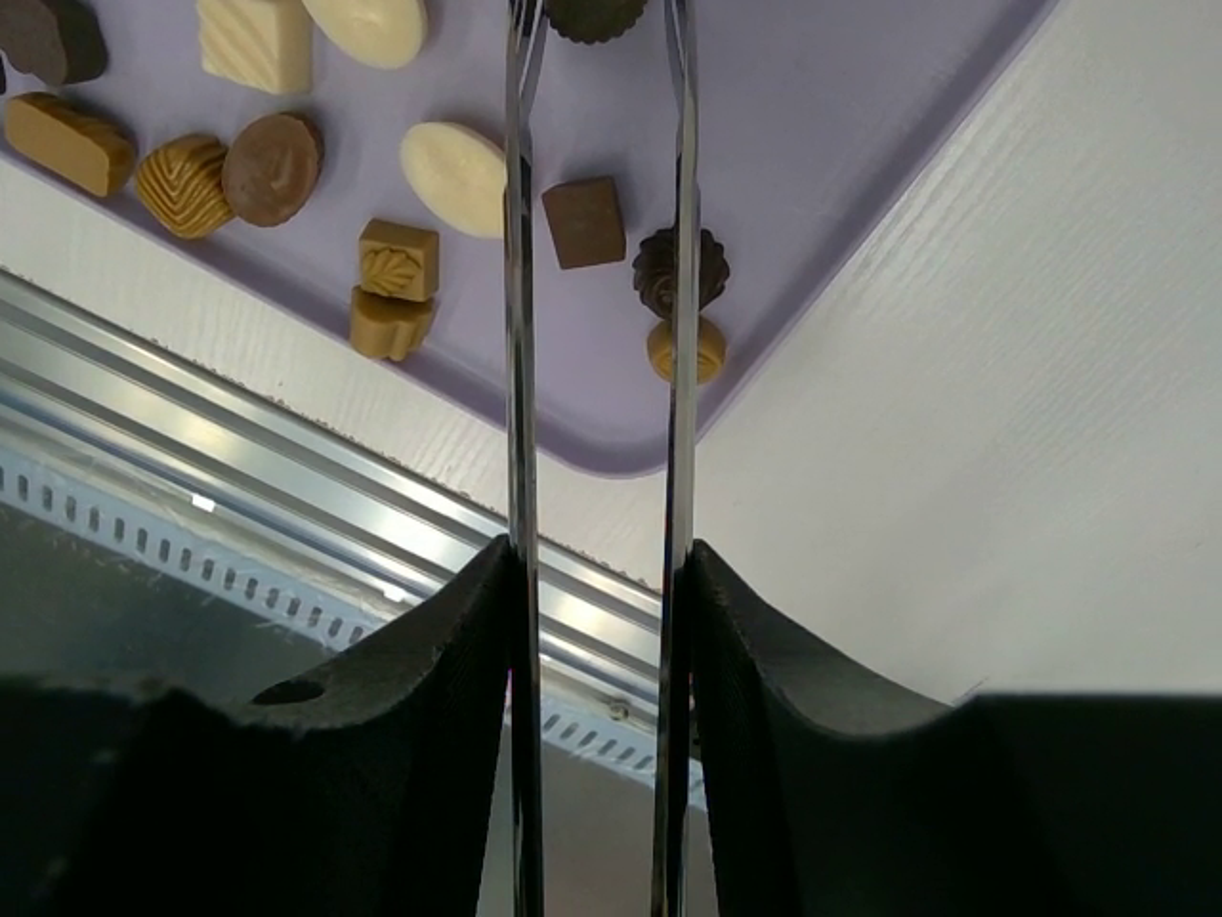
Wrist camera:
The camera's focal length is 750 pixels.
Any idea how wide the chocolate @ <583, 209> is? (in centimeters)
2.1
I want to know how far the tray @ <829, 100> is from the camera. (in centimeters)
20.2
